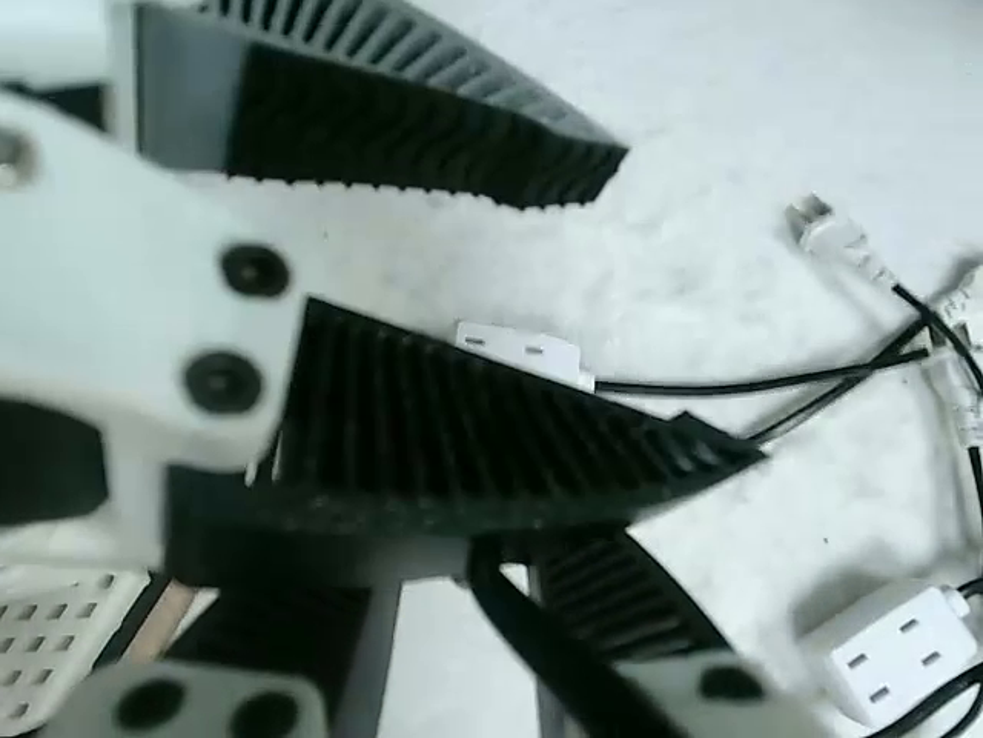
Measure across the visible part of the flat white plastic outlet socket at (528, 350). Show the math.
Real size ≈ 4.9 cm
Endpoints: (457, 328), (579, 366)
Size in pixels = √((579 - 457)² + (366 - 328)²) = 128 px
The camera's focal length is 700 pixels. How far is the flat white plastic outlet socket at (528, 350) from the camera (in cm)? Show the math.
Depth = focal length × real size / size in pixels = 700 × 4.9 / 128 = 26.8 cm
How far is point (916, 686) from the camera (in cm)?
24.1
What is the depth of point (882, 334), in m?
0.282
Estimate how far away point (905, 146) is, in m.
0.315
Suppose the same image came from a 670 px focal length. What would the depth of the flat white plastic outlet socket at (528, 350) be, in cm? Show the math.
Depth = focal length × real size / size in pixels = 670 × 4.9 / 128 = 25.6 cm
